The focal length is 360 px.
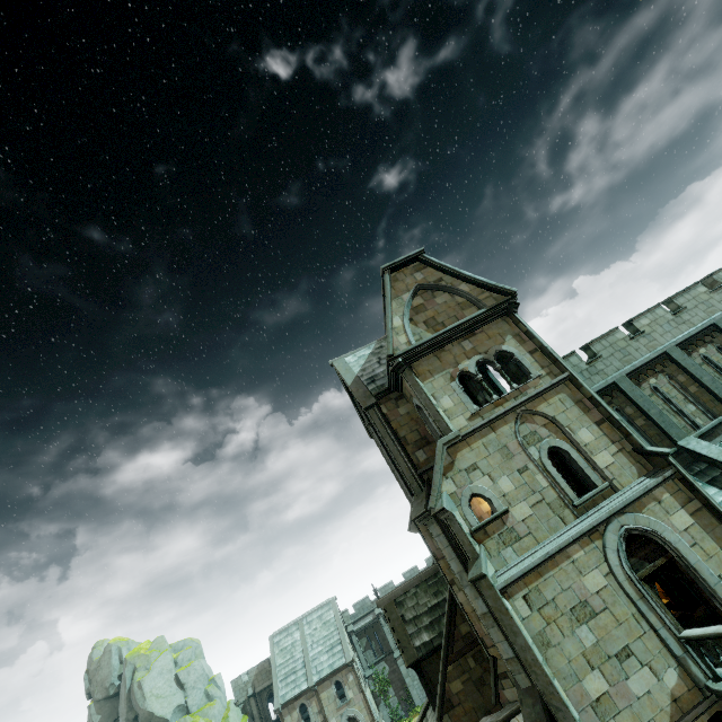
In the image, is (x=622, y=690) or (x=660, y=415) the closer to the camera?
(x=622, y=690)

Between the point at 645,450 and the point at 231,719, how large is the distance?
1945 inches

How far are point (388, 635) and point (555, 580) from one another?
40.1m

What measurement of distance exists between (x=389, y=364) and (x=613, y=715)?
12.2m

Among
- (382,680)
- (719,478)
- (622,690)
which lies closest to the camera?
(622,690)

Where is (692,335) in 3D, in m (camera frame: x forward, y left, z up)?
(17.61, -16.15, 1.24)

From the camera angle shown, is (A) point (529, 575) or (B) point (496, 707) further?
(B) point (496, 707)

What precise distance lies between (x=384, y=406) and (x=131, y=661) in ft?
157

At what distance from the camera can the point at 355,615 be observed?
46656 millimetres

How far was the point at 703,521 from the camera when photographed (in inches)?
455

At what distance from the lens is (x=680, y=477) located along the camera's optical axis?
12188 mm

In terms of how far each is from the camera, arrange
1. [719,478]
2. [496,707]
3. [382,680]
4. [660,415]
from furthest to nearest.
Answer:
1. [382,680]
2. [496,707]
3. [660,415]
4. [719,478]

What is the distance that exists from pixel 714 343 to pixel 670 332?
201 centimetres

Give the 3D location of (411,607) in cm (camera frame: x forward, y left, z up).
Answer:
(2086, -290, -1424)

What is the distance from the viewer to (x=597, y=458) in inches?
512

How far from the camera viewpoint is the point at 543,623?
420 inches

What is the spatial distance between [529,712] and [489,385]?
13846mm

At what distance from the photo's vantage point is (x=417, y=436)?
16.5 metres

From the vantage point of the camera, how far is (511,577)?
1116 centimetres

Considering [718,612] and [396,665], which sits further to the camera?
[396,665]

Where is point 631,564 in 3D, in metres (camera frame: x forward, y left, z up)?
(11.24, -8.41, -6.34)

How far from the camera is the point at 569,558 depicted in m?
11.4

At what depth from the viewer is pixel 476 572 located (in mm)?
11328
